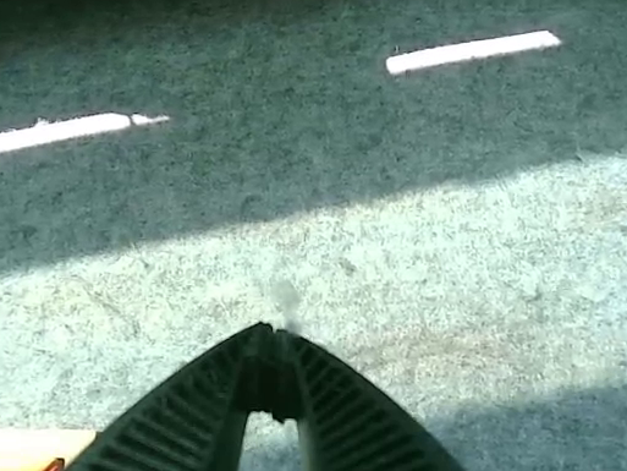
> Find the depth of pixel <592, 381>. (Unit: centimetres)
That's 20.3 centimetres.
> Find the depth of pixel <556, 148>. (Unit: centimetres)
That's 25.1 centimetres.
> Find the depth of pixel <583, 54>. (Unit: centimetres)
That's 27.7 centimetres.
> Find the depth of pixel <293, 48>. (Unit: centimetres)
That's 28.6 centimetres.
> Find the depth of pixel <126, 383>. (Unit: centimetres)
That's 20.9 centimetres.
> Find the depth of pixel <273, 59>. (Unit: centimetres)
That's 28.3 centimetres.
